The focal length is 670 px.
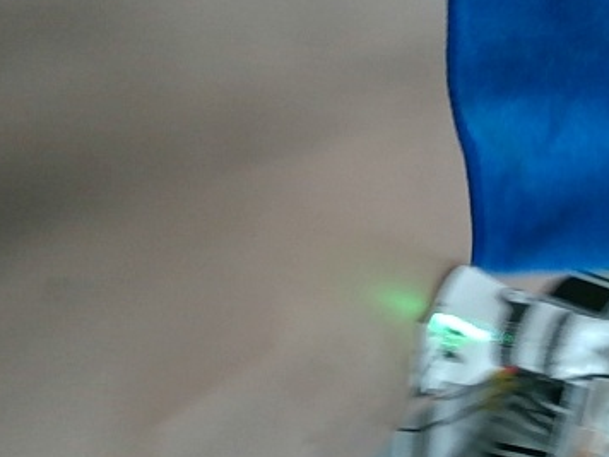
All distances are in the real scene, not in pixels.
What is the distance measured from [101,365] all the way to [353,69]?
0.391m

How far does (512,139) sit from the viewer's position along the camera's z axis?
297 mm

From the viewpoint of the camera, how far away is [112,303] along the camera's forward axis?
553 mm

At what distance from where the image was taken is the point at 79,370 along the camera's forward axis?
1.781ft

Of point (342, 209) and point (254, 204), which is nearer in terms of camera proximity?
point (254, 204)

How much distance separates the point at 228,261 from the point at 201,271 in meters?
0.035

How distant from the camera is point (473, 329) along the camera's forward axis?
1018mm

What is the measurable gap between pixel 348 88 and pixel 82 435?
16.79 inches

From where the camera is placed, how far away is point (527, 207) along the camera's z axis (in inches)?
11.76

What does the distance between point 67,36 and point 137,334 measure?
240 millimetres

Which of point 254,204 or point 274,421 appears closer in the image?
point 254,204

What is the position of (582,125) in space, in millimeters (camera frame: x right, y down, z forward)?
(122, -46, 284)

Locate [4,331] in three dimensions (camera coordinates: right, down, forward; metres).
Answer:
(-0.206, 0.073, 0.486)

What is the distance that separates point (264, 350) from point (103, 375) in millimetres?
206

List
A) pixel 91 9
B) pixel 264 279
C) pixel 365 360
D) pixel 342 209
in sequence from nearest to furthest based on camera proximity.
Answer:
pixel 91 9, pixel 264 279, pixel 342 209, pixel 365 360

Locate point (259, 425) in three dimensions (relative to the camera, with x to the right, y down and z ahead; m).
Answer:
(-0.052, 0.226, 0.757)

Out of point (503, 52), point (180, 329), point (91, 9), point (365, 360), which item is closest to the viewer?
point (503, 52)

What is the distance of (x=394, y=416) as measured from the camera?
1.060 metres

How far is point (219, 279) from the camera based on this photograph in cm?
64.6

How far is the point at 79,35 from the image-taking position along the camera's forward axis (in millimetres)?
480

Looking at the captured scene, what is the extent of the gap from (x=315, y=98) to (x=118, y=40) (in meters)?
0.233

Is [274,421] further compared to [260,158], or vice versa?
[274,421]

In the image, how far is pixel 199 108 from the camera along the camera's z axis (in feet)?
1.887
